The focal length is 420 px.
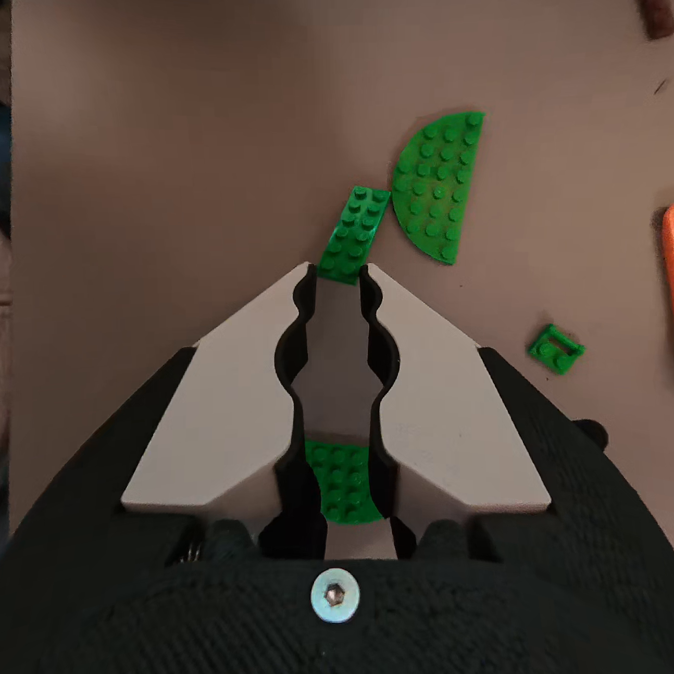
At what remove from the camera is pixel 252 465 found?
7.1cm

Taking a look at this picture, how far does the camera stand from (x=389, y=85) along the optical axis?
173 millimetres

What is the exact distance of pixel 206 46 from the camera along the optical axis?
180 mm

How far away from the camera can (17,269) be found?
196mm

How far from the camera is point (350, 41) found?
0.568ft

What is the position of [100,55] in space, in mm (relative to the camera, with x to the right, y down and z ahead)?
(-110, -131, 185)

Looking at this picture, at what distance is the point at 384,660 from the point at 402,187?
6.29 inches

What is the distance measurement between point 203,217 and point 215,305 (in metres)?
0.040

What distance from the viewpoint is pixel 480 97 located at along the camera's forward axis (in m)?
0.169

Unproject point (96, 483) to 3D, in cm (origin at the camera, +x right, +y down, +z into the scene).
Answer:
(-3.8, 2.3, 6.9)

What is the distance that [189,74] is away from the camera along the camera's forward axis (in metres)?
0.182

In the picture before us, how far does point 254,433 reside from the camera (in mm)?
77

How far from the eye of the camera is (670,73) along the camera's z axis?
160 millimetres

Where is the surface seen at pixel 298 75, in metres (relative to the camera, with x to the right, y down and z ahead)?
(-0.017, -0.116, 0.176)

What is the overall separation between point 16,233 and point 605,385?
26.9 centimetres

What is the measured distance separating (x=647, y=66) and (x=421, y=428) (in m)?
0.187

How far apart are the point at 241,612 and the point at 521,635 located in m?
0.032
